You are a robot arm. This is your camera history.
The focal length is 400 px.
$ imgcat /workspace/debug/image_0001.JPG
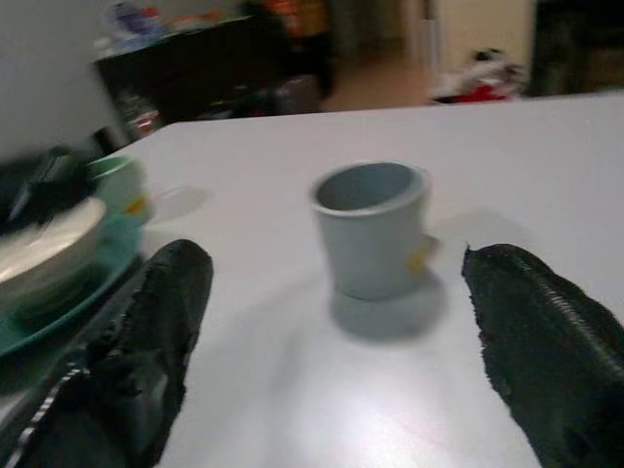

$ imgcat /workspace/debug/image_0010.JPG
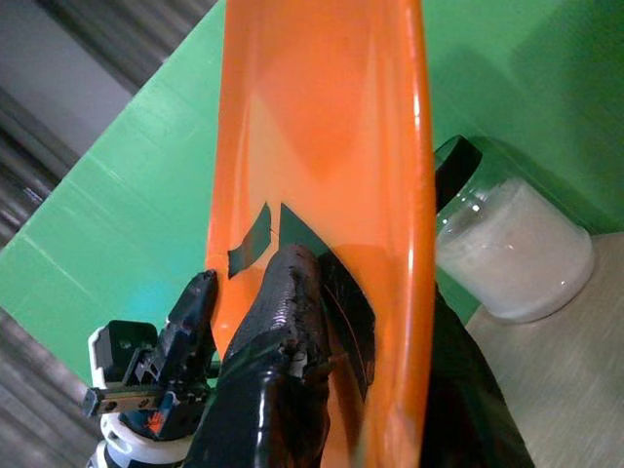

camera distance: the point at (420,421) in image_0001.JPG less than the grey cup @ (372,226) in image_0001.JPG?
Yes.
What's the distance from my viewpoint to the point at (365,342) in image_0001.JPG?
It's 26.3 cm away.
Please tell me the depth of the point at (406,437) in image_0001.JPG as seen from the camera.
Roughly 20.6 cm.
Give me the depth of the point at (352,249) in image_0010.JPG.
8.8 cm, roughly.
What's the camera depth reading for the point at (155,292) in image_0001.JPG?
Approximately 7.3 cm.
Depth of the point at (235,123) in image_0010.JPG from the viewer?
21.8 cm from the camera.
